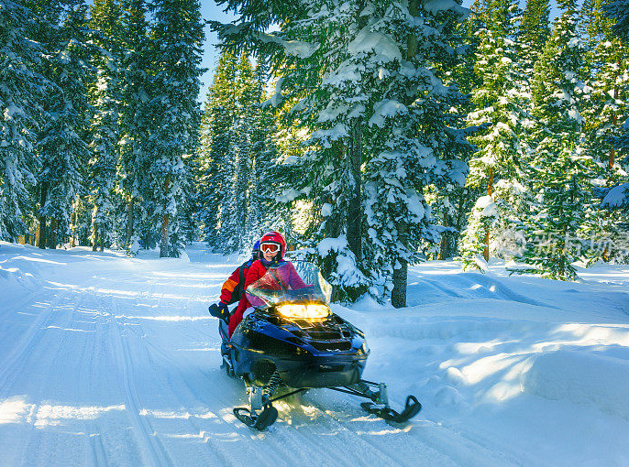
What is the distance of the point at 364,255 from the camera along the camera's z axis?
12203 millimetres

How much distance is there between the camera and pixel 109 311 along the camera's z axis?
1075cm

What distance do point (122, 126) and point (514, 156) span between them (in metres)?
26.3

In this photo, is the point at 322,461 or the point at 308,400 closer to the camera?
the point at 322,461

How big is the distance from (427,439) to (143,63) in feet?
104

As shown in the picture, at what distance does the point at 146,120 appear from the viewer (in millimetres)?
29838

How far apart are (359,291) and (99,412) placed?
7.97m

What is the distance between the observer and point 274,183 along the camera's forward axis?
12.7 metres

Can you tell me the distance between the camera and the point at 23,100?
2293 cm

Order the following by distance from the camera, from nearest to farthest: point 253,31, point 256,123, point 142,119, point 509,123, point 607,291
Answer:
point 253,31 < point 607,291 < point 509,123 < point 142,119 < point 256,123

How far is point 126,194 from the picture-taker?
31.9 m

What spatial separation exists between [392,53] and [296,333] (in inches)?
311

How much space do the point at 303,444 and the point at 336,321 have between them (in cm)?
149

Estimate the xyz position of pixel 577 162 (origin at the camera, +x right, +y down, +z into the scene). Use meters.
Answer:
(13.82, -3.73, 21.72)

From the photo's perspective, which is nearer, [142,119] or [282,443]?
[282,443]

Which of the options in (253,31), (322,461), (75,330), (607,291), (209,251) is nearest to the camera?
(322,461)

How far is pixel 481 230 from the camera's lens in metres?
24.0

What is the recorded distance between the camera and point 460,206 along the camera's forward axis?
30396 mm

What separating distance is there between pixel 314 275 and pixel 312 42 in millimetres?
7639

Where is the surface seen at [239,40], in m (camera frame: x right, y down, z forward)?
(-1.89, -4.91, 11.03)

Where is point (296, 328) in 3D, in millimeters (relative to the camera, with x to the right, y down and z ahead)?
(-191, 1036, 4614)

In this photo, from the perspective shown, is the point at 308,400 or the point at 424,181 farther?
the point at 424,181

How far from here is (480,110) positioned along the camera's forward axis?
2397cm
